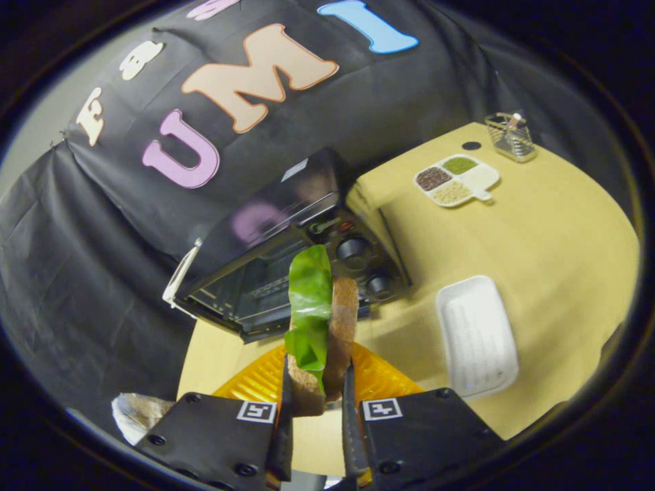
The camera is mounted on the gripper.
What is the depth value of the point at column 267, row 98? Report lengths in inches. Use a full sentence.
The distance from the camera to the point at column 267, row 98 is 18.3in.
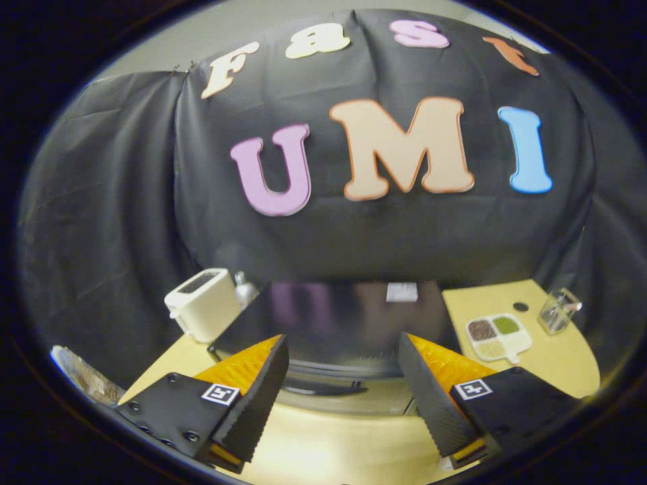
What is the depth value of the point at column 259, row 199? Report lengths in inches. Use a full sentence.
The distance from the camera to the point at column 259, row 199 is 27.8in.
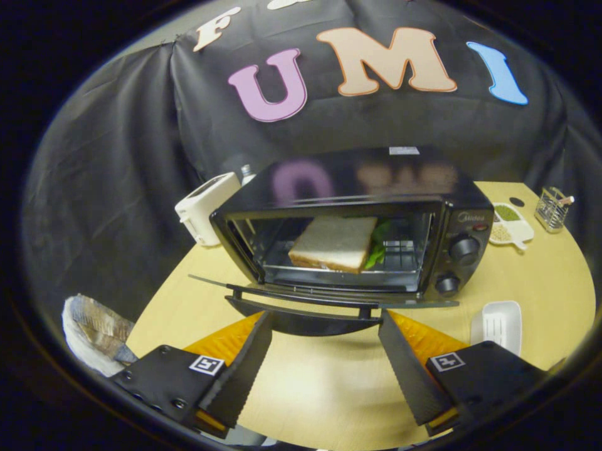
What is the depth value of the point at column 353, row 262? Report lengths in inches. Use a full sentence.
The distance from the camera to the point at column 353, row 262 is 8.7in.
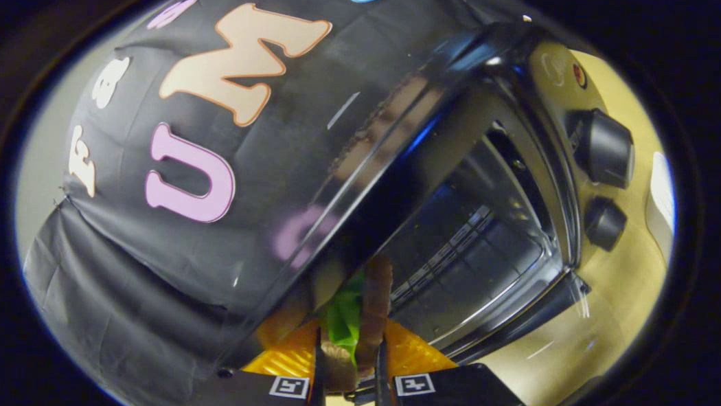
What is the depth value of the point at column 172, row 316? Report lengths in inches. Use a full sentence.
The distance from the camera to the point at column 172, row 316 is 19.1in.
